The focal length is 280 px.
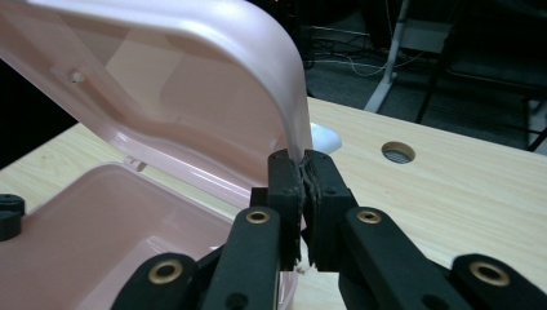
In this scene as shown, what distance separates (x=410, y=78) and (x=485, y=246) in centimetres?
169.1

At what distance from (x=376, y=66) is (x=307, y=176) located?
2.021 metres

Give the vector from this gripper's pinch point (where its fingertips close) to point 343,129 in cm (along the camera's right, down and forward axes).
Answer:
(11.2, -4.9, 36.5)

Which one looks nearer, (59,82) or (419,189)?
(59,82)

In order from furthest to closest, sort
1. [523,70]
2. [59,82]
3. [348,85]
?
[348,85] > [523,70] > [59,82]

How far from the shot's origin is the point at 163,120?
0.729 feet

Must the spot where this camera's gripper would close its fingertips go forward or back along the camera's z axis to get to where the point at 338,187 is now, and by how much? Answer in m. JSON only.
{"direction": "back", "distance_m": 0.034}

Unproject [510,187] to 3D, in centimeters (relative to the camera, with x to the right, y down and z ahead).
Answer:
(31.6, 4.5, 37.1)

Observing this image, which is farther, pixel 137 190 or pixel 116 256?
pixel 116 256

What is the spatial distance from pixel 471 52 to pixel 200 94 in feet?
4.089

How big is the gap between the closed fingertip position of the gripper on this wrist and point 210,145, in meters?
0.115

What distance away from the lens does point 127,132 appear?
0.243 metres

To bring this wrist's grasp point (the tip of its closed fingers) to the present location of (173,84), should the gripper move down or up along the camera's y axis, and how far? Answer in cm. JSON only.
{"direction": "up", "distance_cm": 5.1}

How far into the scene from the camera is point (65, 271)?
0.268 metres

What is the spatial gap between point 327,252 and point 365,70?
198.2 centimetres

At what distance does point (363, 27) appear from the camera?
6.770 ft

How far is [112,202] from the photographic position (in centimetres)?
28.5

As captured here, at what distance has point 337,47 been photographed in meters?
2.145

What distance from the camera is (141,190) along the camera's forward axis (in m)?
0.270

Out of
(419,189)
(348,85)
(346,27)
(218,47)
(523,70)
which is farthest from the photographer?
(346,27)

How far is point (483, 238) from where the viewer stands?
32.3cm

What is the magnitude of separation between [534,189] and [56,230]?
0.552 metres

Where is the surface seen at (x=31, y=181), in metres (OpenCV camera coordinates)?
(-0.374, 0.042, 0.431)

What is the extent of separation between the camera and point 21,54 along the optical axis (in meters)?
0.183

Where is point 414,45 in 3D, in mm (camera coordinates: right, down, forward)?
(761, -583, 1496)

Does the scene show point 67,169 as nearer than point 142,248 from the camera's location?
No

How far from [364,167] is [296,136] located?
344 mm
